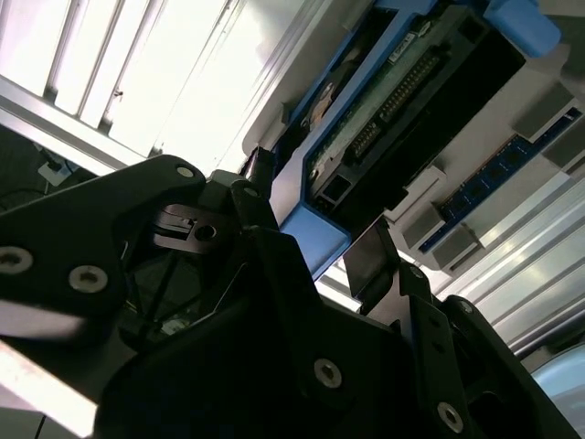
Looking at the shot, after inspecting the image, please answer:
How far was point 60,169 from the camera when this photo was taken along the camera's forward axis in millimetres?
1166

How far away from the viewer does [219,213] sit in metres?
0.109

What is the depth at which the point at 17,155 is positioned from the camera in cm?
116.5

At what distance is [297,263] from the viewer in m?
0.089

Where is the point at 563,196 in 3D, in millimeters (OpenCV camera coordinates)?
(220, -17, 289)

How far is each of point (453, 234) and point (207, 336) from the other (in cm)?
27.2

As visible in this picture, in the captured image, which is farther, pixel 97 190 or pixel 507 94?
pixel 507 94

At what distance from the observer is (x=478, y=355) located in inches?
4.07

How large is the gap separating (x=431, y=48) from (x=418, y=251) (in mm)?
212

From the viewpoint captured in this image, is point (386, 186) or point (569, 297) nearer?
point (386, 186)

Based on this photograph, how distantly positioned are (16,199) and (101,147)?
127.3cm

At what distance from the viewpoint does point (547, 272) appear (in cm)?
33.2

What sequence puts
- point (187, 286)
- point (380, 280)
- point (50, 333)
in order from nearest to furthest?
1. point (50, 333)
2. point (380, 280)
3. point (187, 286)

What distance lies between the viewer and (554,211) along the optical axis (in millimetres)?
297

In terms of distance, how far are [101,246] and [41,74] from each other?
0.245m

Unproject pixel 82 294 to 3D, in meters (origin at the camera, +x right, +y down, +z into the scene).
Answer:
(-0.036, 0.013, 0.061)

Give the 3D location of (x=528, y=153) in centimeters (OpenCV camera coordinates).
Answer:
(15.6, -4.2, 23.6)

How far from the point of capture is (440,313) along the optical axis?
103mm

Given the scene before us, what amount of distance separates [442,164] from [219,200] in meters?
0.205

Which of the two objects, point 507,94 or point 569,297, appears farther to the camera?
point 569,297

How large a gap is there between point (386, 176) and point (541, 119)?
187 mm

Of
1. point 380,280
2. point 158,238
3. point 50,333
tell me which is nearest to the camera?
point 50,333

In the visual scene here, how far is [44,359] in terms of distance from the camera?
59mm
